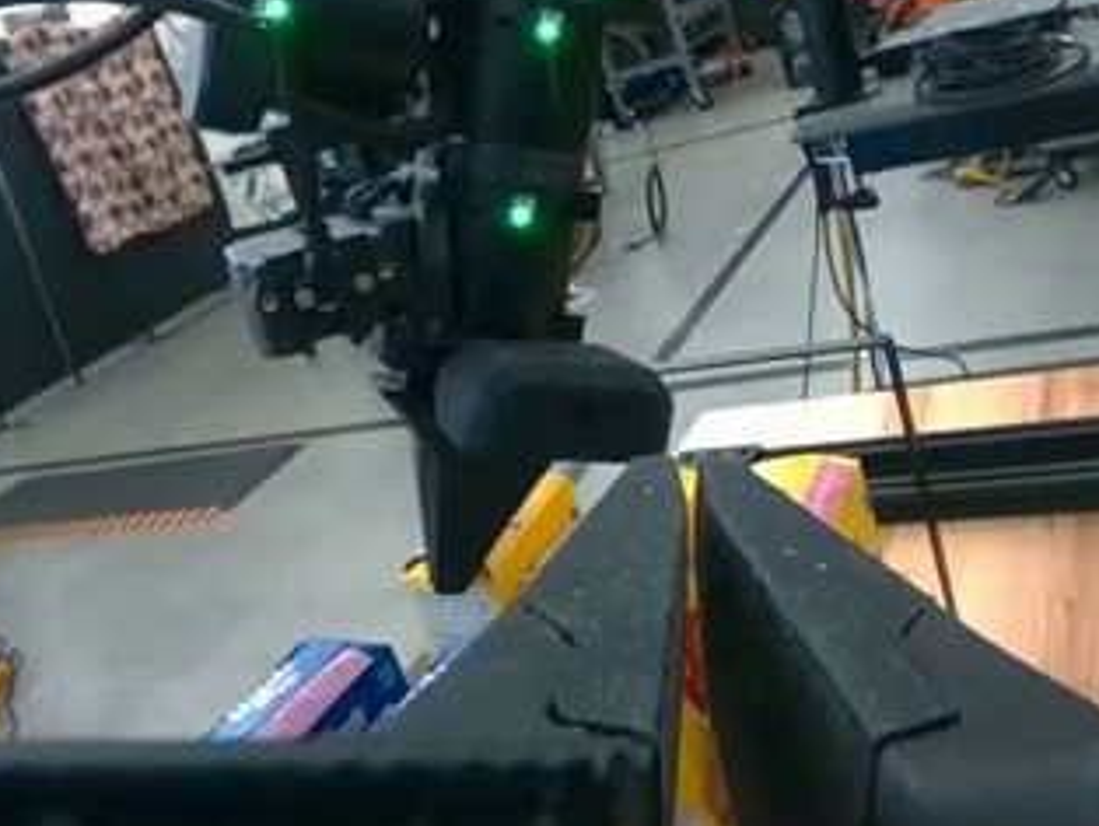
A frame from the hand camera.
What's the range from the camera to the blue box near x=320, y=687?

approx. 0.362 meters

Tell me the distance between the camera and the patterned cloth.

approx. 5.551 meters

